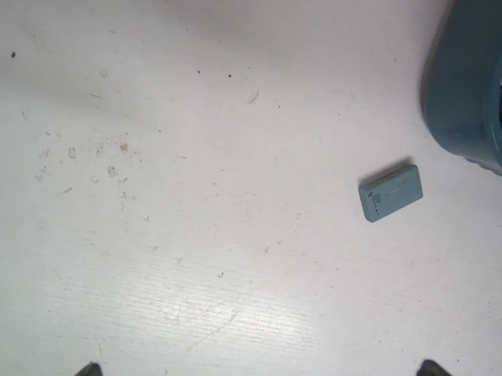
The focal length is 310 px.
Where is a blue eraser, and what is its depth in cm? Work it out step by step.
Position in the image: (396, 190)
Edge pixels: (362, 206), (419, 178)
Span in pixels = √((419 − 362)² + (206 − 178)²) = 64 px
Real span ≈ 4.7 cm
Distance = focal length × real span ÷ span in pixels = 310 × 4.7 ÷ 64 = 22.8 cm
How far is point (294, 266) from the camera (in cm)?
22.8
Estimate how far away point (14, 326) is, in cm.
18.8
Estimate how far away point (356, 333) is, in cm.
25.7
